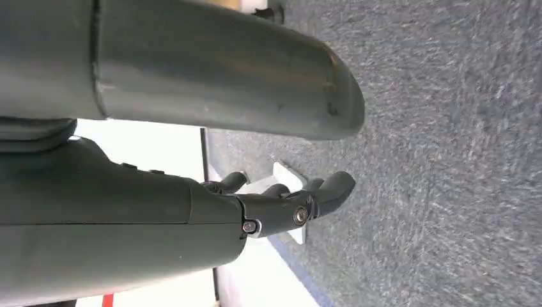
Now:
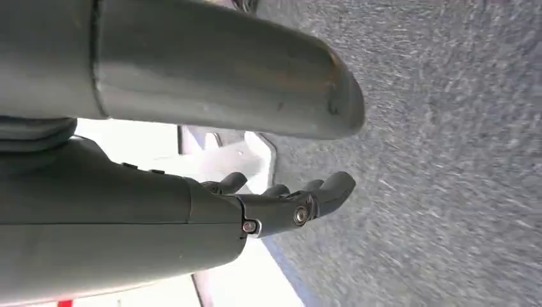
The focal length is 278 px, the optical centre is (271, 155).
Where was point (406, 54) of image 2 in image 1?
[443, 65]
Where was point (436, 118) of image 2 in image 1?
[490, 128]
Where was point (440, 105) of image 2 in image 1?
[492, 113]
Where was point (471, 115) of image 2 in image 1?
[535, 119]
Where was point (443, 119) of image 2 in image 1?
[500, 128]
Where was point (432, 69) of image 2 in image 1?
[476, 76]
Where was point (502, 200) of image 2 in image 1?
out of view
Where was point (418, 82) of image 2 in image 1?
[461, 93]
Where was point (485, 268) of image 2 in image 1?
out of view
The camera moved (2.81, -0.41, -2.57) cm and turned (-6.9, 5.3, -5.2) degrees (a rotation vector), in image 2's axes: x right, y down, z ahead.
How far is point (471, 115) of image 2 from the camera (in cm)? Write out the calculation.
Same point in image 1: (535, 119)
Lens distortion: small
Corrected for the turn = (535, 119) rotated by (6.9, -5.3, 5.2) degrees = (497, 110)
Parallax in x = 497 − 471 = 26 px
Pixels from centre = 497 − 271 = 226 px
Depth = (focal length × move right − pixels from centre × move ahead) ÷ parallax = (278 × 2.81 − 226 × (-2.57)) ÷ 26 = (781.18 − (-580.82)) ÷ 26 = 1362 ÷ 26 = 52.4 cm
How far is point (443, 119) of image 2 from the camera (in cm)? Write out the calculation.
Same point in image 1: (500, 128)
Lens distortion: small
Corrected for the turn = (500, 128) rotated by (6.9, -5.3, 5.2) degrees = (465, 116)
Parallax in x = 465 − 443 = 22 px
Pixels from centre = 465 − 271 = 194 px
Depth = (focal length × move right − pixels from centre × move ahead) ÷ parallax = (278 × 2.81 − 194 × (-2.57)) ÷ 22 = (781.18 − (-498.58)) ÷ 22 = 1279.76 ÷ 22 = 58.2 cm
